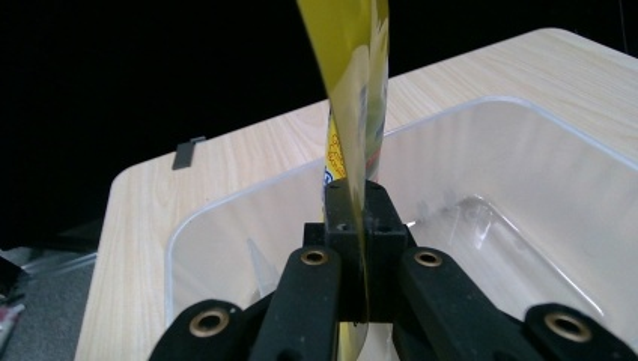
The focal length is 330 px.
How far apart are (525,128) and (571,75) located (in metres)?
0.228

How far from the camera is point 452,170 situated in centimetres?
25.1

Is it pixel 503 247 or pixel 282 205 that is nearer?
pixel 282 205

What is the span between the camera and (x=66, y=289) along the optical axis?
1.077m

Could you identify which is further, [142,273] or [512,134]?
[142,273]

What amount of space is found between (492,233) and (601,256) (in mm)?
66

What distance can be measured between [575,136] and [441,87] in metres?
0.225

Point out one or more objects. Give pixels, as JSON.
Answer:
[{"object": "clear plastic bin", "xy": [527, 151]}, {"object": "yellow spouted pouch", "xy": [354, 91]}]

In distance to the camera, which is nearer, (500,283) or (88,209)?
(500,283)

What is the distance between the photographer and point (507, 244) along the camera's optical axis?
0.239 m

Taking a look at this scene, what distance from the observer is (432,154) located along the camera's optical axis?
9.17 inches

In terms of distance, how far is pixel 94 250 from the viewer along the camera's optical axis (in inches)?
45.38

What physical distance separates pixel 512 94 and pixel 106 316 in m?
0.446

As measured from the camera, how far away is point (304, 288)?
6.2 centimetres

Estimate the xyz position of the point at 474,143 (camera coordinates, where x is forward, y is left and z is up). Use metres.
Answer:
(0.238, -0.114, 0.027)

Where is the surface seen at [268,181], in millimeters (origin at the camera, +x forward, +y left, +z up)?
(203, 31, 0)

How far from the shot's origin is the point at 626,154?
277 mm

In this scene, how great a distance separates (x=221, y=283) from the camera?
0.718ft
